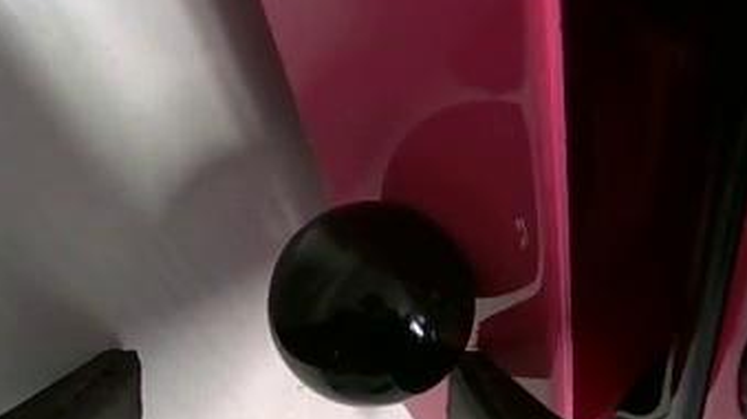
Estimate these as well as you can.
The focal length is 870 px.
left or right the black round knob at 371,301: right
